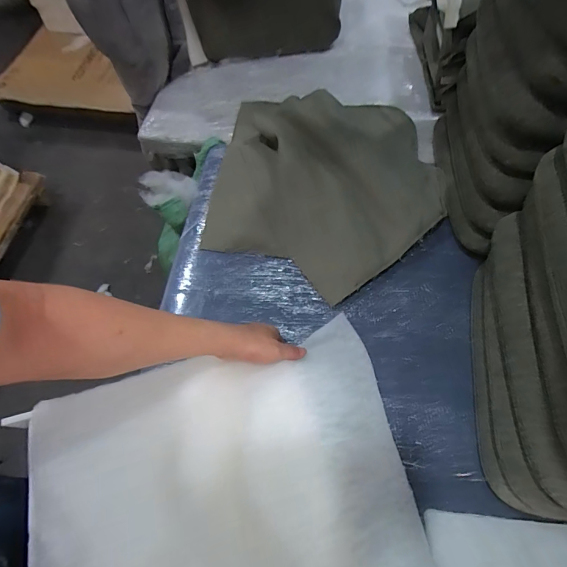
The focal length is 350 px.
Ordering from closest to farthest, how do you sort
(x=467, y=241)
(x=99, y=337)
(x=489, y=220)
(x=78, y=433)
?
(x=99, y=337), (x=78, y=433), (x=489, y=220), (x=467, y=241)

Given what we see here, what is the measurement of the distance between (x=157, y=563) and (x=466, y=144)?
844mm

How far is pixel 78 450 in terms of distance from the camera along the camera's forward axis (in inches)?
20.43

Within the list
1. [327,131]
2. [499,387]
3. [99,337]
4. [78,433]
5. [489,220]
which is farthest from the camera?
[327,131]

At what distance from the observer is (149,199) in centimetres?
108.4

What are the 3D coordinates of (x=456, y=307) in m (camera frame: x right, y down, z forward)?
(0.346, 0.048, 0.644)

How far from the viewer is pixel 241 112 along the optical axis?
0.94 meters

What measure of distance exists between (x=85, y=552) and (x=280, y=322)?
418 mm

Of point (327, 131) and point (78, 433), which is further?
point (327, 131)

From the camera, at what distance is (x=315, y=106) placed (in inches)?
34.08

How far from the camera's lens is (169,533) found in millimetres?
460

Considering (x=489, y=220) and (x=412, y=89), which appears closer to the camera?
(x=489, y=220)

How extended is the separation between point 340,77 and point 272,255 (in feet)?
2.08

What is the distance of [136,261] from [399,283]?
1241mm

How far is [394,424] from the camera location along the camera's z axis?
0.56 metres

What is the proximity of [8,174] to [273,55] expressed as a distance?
118.3 centimetres

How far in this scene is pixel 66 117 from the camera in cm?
191.4

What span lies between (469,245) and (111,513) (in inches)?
29.02

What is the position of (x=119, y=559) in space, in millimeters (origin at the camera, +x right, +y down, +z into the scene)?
(-205, 353, 455)

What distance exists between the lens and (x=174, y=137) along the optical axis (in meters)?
0.94

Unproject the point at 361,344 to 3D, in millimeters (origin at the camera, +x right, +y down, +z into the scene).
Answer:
(149, 114, 623)

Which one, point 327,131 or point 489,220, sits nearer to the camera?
point 489,220

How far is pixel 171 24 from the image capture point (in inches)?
40.72
